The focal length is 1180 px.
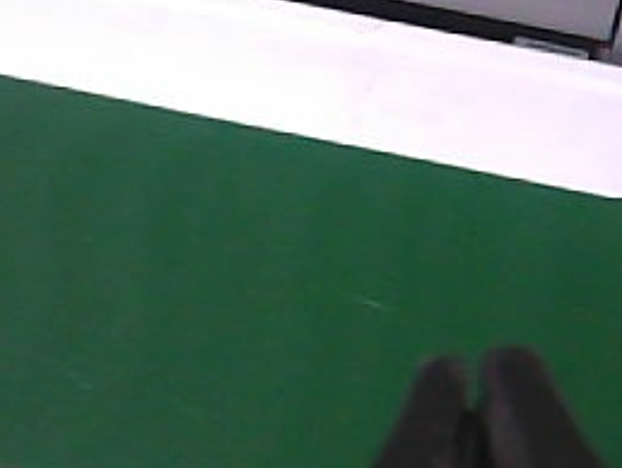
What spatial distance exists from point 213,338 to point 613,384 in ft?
0.375

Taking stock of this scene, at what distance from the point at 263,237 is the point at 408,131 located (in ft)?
0.538

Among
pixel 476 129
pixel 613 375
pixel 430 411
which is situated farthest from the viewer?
pixel 476 129

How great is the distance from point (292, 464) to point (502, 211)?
0.118m

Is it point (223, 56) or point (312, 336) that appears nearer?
point (312, 336)

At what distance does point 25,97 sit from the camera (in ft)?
1.355

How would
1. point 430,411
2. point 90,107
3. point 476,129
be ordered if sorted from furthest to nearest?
point 476,129
point 90,107
point 430,411

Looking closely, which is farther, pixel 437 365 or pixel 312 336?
pixel 312 336

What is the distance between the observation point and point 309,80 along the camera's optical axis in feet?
1.772

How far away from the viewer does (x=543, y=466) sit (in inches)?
3.51

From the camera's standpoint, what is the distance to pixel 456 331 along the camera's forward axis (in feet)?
1.146

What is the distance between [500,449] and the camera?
0.303 ft

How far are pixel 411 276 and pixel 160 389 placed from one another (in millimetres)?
82

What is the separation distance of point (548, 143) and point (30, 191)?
0.237 meters

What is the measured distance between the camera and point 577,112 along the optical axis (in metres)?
0.537

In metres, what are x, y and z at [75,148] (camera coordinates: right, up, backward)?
(-0.075, 0.028, -0.397)

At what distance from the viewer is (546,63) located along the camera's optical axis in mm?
564

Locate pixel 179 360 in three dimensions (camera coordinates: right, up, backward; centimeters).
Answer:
(-3.5, -3.4, -33.8)

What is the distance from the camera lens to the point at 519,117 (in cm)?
53.2

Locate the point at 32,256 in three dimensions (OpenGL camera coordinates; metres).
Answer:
(-0.080, -0.006, -0.363)

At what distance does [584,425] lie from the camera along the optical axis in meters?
0.327

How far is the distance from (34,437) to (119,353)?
32mm

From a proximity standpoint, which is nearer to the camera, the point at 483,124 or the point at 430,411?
the point at 430,411
